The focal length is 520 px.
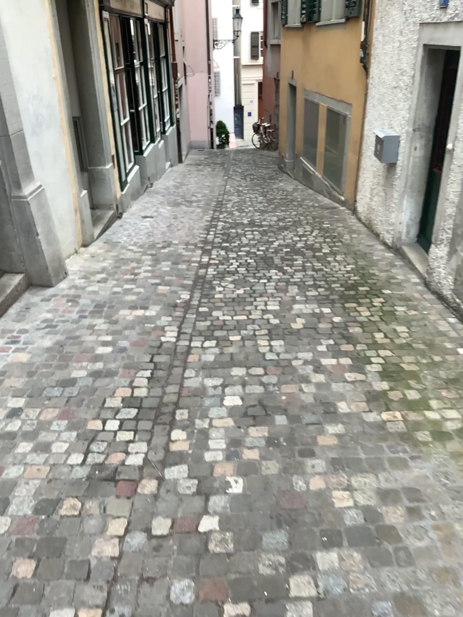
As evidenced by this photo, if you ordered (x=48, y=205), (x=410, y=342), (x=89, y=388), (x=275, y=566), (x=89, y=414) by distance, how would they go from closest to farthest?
(x=275, y=566) → (x=89, y=414) → (x=89, y=388) → (x=410, y=342) → (x=48, y=205)

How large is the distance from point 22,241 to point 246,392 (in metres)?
2.49

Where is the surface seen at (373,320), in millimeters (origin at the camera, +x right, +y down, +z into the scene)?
(1057, 139, 3822)

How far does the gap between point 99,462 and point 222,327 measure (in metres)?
1.60

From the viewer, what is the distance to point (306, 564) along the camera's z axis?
1.84 m

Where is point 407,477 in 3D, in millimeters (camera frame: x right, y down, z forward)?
(757, 751, 2217)

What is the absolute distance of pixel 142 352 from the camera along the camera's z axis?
3.44m

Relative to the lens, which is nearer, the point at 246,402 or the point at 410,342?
the point at 246,402

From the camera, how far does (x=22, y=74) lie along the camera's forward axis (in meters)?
4.26

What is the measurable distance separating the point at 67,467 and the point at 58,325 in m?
1.65

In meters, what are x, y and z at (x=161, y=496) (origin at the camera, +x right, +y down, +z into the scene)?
(-0.29, 0.82, 2.18)

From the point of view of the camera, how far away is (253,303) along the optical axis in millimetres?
4211

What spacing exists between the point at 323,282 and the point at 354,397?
199cm

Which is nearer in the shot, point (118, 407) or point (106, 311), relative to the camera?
point (118, 407)

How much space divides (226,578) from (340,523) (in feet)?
1.63

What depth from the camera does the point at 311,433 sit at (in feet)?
8.32

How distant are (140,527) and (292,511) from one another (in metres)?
0.60

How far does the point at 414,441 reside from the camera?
2441 mm

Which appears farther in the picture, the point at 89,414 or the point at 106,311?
the point at 106,311

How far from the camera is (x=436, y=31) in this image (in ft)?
13.9

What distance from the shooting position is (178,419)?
2707 millimetres

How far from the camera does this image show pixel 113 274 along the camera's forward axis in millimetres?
4844

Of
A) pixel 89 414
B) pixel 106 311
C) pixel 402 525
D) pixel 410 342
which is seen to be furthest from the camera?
pixel 106 311
